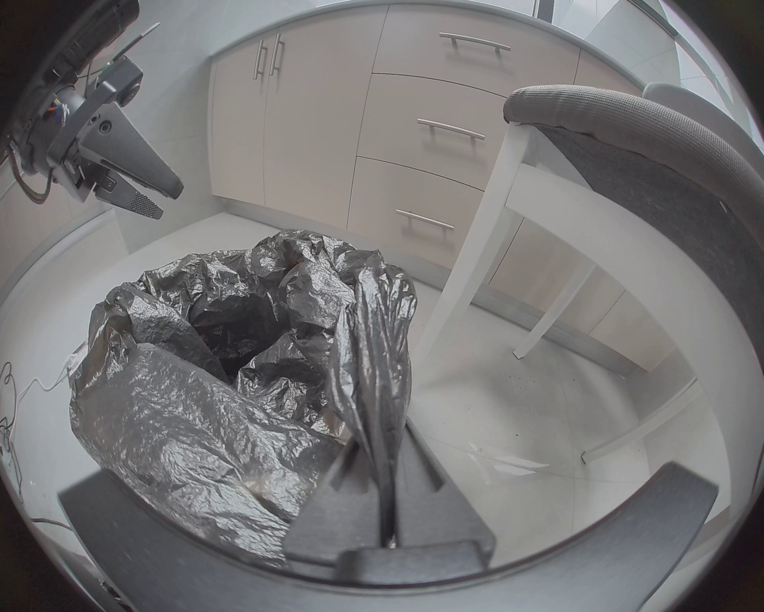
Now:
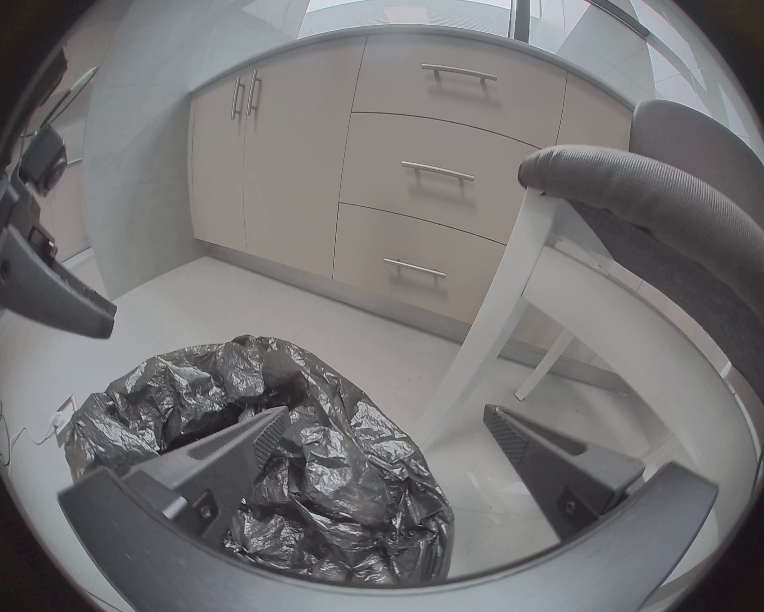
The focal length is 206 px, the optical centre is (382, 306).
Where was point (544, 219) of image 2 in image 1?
[521, 143]
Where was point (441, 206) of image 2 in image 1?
[453, 163]
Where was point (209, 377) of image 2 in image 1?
[236, 274]
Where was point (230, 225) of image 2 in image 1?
[250, 179]
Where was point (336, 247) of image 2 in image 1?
[352, 198]
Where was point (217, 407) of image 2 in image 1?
[241, 293]
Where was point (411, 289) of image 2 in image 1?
[420, 241]
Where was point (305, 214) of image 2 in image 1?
[324, 167]
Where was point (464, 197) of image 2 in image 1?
[475, 155]
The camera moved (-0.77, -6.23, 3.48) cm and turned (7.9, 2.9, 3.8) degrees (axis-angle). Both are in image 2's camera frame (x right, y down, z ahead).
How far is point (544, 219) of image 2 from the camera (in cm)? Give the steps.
Same point in image 1: (521, 143)
Lens distortion: too large to triangulate
Estimated depth ≈ 10.3 cm
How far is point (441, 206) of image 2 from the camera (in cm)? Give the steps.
Same point in image 1: (453, 163)
Lens distortion: too large to triangulate
Estimated depth ≈ 42.0 cm
